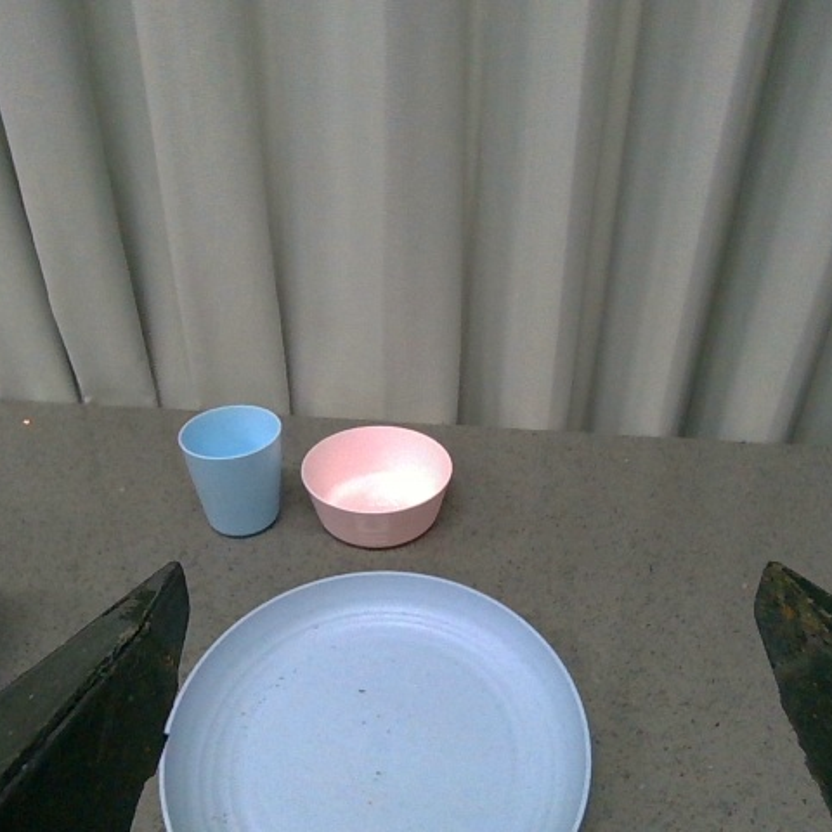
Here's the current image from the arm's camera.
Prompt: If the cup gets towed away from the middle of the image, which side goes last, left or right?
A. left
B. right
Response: B

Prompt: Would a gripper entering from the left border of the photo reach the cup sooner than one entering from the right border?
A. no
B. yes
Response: B

